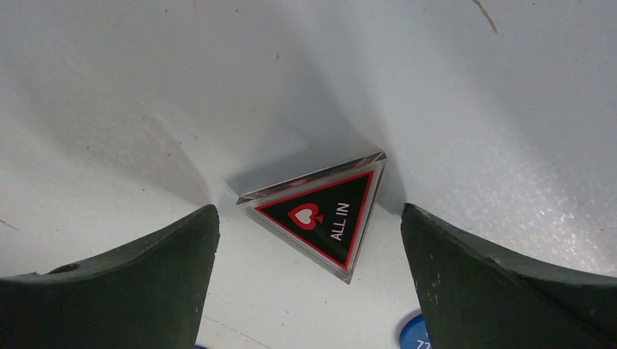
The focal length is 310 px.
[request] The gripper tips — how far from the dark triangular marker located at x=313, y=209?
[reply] Around 0.6 centimeters.
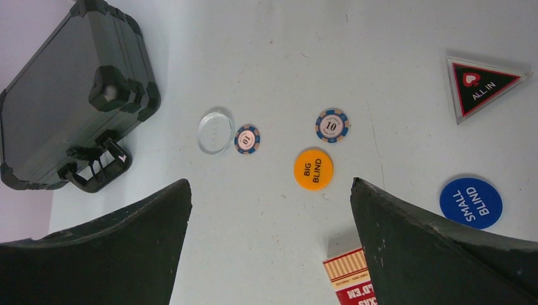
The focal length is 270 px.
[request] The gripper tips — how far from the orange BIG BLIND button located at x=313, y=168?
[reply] Around 18.9 centimeters.
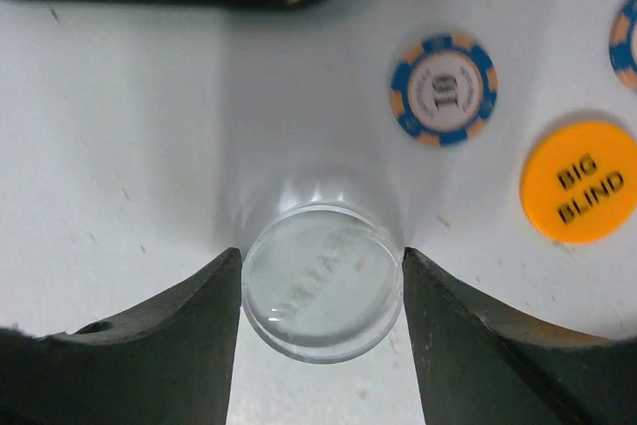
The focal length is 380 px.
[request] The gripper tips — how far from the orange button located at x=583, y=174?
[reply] Around 10.8 centimeters.
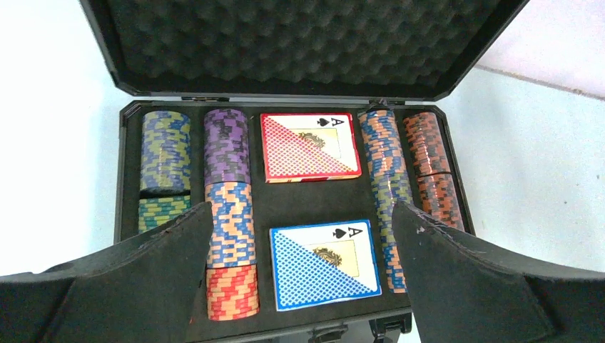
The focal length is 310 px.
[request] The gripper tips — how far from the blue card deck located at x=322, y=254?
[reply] Around 12.3 centimeters.
